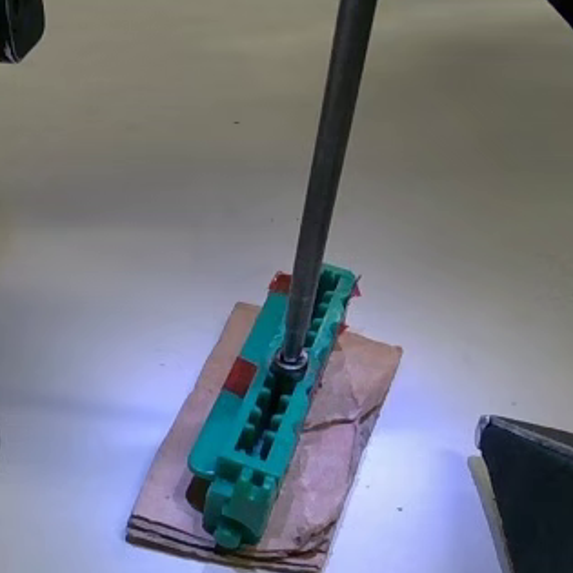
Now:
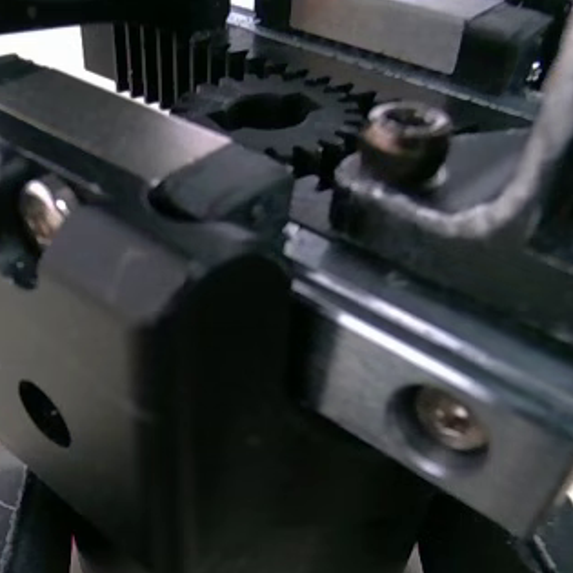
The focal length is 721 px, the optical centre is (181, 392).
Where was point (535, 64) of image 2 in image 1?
out of view
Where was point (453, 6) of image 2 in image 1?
out of view
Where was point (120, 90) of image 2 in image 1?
out of view
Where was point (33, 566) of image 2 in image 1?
on the gripper
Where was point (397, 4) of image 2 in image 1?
out of view
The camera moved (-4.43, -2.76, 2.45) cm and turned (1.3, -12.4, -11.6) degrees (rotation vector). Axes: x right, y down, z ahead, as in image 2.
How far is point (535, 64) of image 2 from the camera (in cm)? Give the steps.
Same point in image 1: out of view, so can't triangulate
Estimated depth ≈ 6.1 cm
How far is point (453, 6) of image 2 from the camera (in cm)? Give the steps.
Same point in image 1: out of view, so can't triangulate
Estimated depth ≈ 6.1 cm
